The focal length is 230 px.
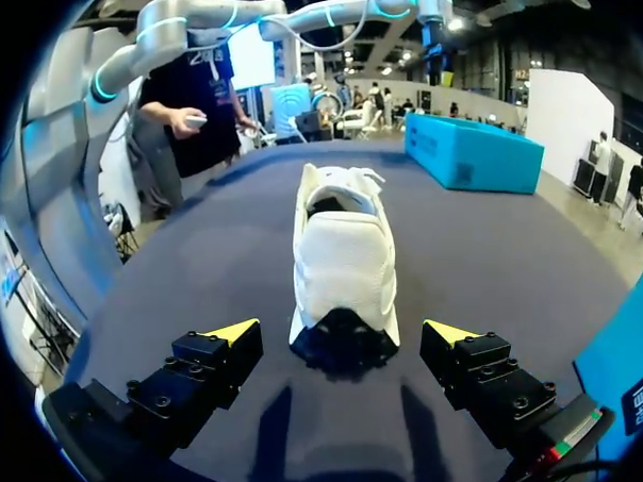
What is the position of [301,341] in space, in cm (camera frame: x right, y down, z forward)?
(-1.7, 7.8, 16.3)

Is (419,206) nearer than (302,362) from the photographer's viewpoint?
No

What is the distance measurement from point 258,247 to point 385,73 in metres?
7.293

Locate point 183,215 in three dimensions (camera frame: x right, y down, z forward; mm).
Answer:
(-315, -58, 439)

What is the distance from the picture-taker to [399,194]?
0.410 metres

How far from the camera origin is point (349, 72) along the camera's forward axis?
5.161m

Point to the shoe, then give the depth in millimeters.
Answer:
(345, 247), 110 millimeters

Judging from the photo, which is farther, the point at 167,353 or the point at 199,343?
the point at 167,353

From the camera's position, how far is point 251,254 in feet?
0.971

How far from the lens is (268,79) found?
1510mm

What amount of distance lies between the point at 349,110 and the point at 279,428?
11.855ft

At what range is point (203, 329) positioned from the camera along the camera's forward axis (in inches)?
7.79

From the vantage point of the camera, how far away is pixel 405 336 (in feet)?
0.570

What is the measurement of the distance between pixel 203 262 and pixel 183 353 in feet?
0.812

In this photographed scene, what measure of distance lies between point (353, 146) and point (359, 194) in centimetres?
70.0

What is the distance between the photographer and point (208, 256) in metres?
0.301

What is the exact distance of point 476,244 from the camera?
0.862 feet
